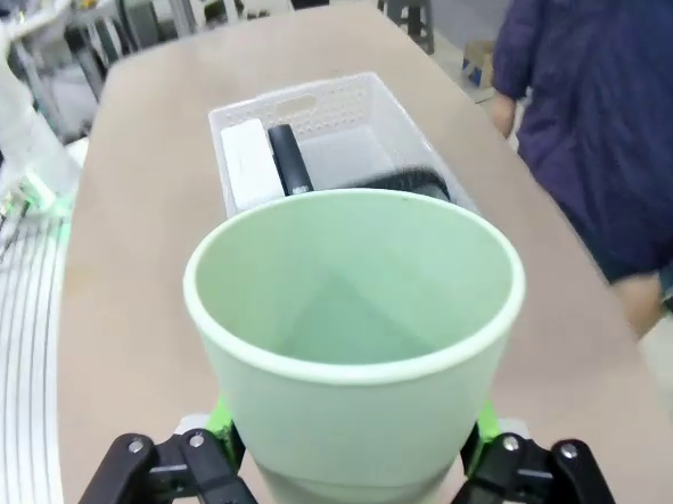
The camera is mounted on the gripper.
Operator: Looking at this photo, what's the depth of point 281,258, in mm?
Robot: 114 mm.
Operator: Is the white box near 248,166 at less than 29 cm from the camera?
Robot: No.
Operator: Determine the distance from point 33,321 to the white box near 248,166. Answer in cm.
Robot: 45.2 cm.
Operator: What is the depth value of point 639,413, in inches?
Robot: 10.1 in.
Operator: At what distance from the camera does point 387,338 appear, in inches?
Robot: 5.2 in.
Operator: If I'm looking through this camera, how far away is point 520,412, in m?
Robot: 0.291 m.
